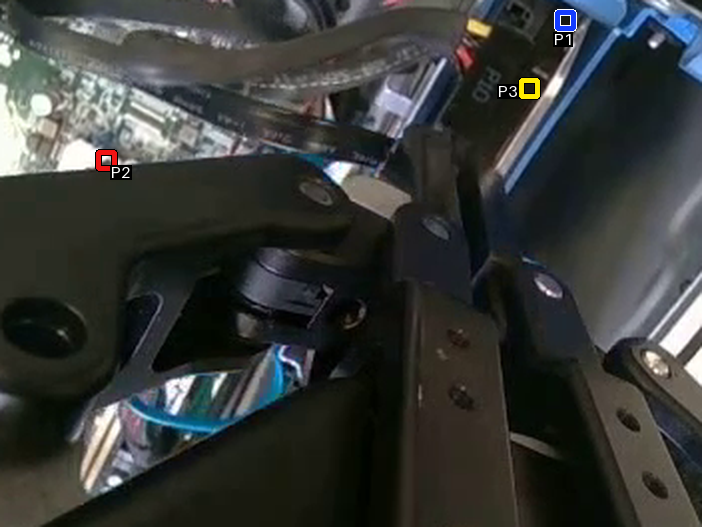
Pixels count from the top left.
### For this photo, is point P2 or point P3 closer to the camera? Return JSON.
{"result": "point P3"}

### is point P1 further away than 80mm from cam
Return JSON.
{"result": true}

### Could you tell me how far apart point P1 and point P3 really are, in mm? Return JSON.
{"result_mm": 15}

